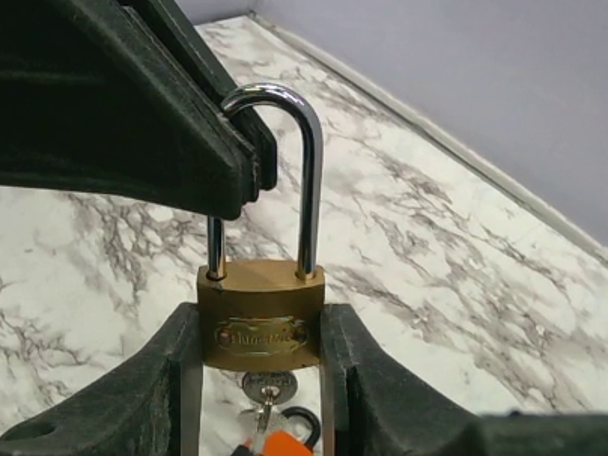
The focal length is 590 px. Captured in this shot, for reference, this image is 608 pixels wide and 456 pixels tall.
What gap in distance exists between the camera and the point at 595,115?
0.61 metres

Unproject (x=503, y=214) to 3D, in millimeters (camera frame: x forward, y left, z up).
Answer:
(649, -217, 15)

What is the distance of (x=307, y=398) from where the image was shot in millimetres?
431

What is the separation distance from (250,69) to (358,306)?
0.39m

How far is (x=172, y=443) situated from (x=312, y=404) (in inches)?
13.33

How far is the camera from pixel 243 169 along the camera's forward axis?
115mm

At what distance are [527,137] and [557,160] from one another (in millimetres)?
42

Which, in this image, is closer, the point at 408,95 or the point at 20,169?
the point at 20,169

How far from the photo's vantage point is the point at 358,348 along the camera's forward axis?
10.9cm

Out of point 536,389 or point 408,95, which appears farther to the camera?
point 408,95

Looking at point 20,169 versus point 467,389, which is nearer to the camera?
point 20,169

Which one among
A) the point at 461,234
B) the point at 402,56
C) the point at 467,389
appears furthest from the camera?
the point at 402,56

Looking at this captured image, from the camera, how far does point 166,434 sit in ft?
0.32

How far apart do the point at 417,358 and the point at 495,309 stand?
10.6 centimetres

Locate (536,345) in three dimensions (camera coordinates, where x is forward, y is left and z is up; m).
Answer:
(0.516, -0.202, -0.102)

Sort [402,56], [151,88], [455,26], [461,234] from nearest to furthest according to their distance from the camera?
[151,88]
[461,234]
[455,26]
[402,56]

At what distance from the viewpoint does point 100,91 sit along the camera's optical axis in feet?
0.38

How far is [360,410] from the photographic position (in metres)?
0.09

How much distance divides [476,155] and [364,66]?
20.1cm

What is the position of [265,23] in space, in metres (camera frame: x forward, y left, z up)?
(0.878, 0.057, 0.302)

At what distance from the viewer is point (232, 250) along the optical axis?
523 millimetres

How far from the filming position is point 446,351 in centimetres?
49.0

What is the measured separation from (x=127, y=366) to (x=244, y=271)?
46 millimetres
